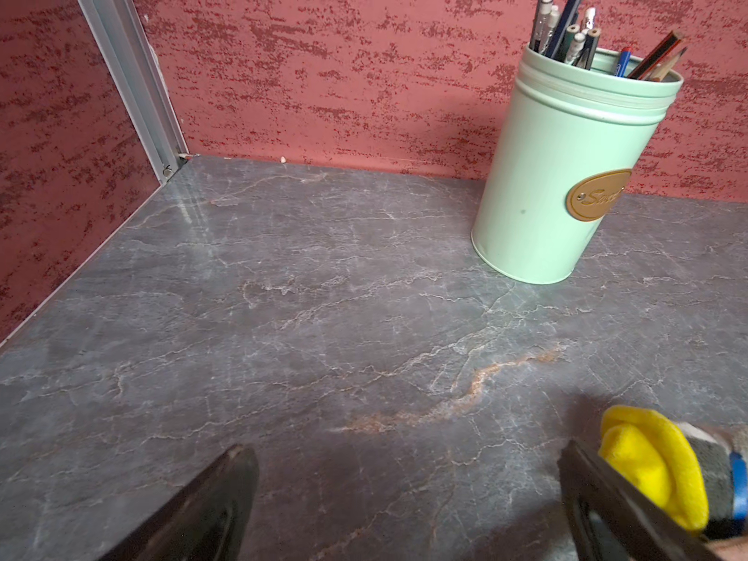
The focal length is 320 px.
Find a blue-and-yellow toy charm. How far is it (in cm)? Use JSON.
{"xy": [688, 480], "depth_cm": 14.1}
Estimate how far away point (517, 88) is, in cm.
22.5
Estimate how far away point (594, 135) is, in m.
0.201
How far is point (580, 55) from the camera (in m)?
0.190
